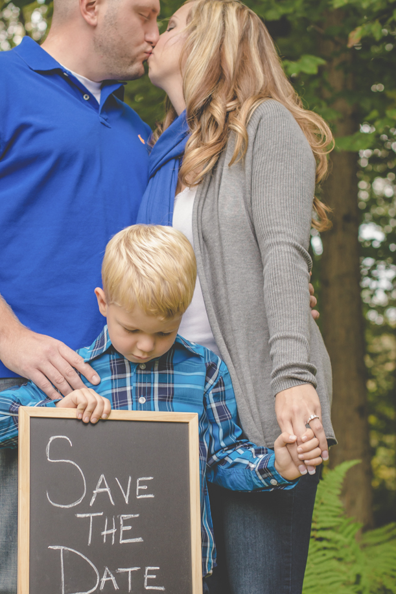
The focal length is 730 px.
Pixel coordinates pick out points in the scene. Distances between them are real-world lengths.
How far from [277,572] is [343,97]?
3159mm

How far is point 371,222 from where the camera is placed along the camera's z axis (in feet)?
32.1

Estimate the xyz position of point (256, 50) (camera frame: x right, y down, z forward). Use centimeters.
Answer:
(19, -80, 238)

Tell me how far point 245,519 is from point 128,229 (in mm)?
890

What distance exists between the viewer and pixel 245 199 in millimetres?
2173

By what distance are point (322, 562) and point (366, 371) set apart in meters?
2.04

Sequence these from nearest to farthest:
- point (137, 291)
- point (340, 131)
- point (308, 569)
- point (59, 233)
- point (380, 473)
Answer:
1. point (137, 291)
2. point (59, 233)
3. point (308, 569)
4. point (340, 131)
5. point (380, 473)

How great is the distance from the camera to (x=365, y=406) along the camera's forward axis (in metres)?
5.48

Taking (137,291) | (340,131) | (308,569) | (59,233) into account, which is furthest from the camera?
(340,131)

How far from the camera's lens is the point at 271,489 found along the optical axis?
2.01m

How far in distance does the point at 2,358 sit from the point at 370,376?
1059 centimetres

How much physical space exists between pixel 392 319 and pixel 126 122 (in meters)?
12.3

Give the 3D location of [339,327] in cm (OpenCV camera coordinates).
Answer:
(105, 23, 550)

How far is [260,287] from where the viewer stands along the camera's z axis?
6.99ft

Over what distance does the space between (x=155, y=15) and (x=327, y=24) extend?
2.98 m

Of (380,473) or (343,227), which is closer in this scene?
(343,227)

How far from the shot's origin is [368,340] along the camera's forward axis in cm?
1275

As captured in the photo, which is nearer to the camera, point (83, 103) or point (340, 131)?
point (83, 103)

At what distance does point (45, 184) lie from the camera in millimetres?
2237

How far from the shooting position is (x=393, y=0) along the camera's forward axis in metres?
3.84

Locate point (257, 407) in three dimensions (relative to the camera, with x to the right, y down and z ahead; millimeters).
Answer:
(167, 312, 2063)

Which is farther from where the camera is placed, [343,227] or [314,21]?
[343,227]

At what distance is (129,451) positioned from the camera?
196cm
